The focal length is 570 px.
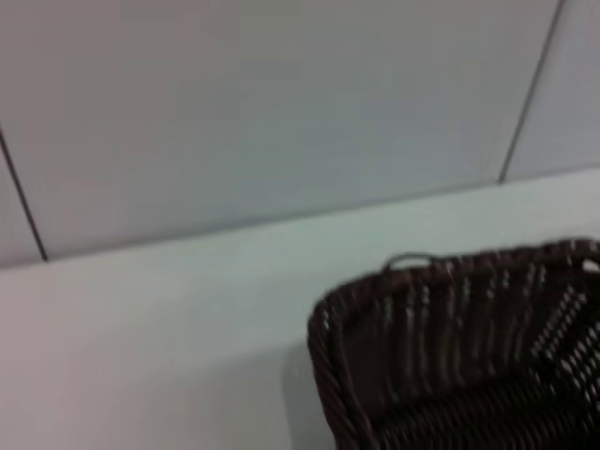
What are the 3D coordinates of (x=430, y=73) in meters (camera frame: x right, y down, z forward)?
(0.109, -0.123, 0.459)

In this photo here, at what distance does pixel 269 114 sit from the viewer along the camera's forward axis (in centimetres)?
43.5

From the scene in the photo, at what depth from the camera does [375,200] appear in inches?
21.29

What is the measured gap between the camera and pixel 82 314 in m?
0.422

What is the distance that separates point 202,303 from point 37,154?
156 millimetres

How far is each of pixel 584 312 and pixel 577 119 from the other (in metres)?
0.254

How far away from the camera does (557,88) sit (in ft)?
1.695

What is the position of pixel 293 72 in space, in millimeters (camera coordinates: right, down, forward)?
(0, -113, 416)

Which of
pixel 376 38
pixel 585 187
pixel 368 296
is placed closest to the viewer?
pixel 368 296

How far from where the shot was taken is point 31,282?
0.443 metres

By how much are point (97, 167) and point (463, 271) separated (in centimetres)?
26.3

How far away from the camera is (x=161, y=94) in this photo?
39.2 centimetres

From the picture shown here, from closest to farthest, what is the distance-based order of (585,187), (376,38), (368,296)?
(368,296) → (376,38) → (585,187)

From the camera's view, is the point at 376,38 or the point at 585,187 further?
the point at 585,187

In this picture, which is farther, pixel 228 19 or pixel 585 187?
pixel 585 187

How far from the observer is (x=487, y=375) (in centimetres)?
38.6

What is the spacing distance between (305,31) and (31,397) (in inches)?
11.90

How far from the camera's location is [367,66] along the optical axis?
0.433m

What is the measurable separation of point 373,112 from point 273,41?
113 mm

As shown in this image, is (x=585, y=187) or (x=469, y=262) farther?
(x=585, y=187)

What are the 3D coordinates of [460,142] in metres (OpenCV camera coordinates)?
(0.153, -0.079, 0.527)

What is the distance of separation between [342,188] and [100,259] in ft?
0.708

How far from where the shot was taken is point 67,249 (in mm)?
459
